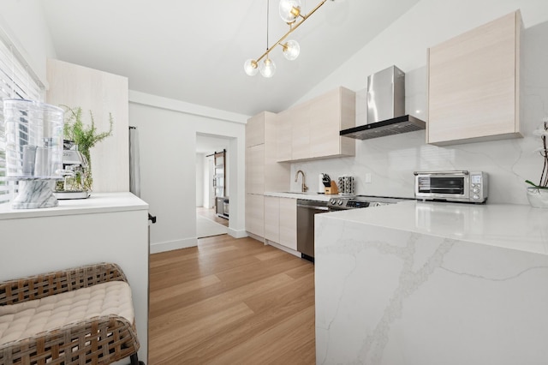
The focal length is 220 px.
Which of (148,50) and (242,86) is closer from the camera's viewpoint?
(148,50)

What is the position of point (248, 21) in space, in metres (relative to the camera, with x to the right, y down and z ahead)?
(-0.29, -1.82, 2.49)

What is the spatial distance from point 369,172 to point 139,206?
104 inches

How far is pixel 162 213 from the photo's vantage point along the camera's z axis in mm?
3363

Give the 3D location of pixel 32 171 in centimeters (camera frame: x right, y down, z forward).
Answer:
(-107, -5, 97)

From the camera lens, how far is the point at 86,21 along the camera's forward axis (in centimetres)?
217

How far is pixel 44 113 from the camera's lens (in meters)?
1.07

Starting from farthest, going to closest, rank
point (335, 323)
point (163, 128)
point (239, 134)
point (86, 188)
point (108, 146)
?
point (239, 134) → point (163, 128) → point (108, 146) → point (86, 188) → point (335, 323)

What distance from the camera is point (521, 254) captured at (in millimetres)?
580

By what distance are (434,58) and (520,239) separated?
1920 millimetres

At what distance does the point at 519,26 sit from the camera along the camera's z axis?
1571 millimetres

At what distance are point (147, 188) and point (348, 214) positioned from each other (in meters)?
3.10

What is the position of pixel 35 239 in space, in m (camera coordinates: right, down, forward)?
(-0.93, 0.22, 0.86)

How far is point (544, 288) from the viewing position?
1.79ft

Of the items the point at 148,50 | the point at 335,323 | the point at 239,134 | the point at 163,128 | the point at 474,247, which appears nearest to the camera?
the point at 474,247

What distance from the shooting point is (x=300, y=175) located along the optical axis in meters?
3.92

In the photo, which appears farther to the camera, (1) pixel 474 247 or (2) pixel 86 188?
(2) pixel 86 188

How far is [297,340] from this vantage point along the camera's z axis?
150cm

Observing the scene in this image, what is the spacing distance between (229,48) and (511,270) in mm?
3151

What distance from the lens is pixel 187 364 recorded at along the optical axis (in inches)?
51.1

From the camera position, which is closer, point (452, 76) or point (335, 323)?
point (335, 323)

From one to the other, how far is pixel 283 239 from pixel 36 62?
3.10 meters

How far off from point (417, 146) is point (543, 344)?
2250 millimetres
